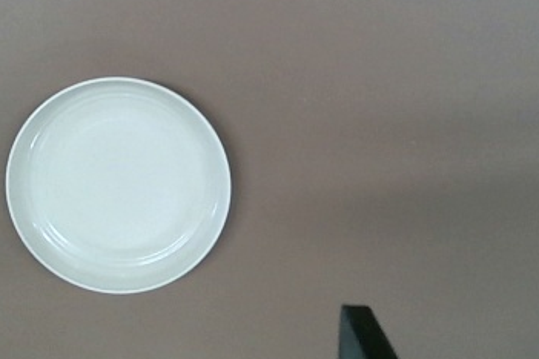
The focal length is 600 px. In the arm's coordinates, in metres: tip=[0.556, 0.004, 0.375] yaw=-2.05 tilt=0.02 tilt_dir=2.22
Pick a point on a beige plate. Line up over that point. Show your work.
Beige plate: at (119, 186)
Where the gripper would land: (196, 117)
Offset right in the image: about -0.071 m
Offset up in the image: about -0.066 m
Image right, in the arm's axes = (cos(yaw), sin(yaw)) = (cos(-2.05), sin(-2.05)) = (-0.461, -0.887)
Image up, in the arm's axes = (-sin(yaw), cos(yaw)) = (0.887, -0.461)
Move = offset right * image right + offset up * image up = -0.071 * (-0.461, -0.887) + (-0.066) * (0.887, -0.461) = (-0.026, 0.093) m
Target = tip + move = (0.556, 0.004) + (-0.026, 0.093) = (0.530, 0.097) m
Length of the move = sqrt((-0.026)^2 + 0.093^2) = 0.097 m
Lined up before the move (within 0.02 m)? 0.097 >= 0.02, so no
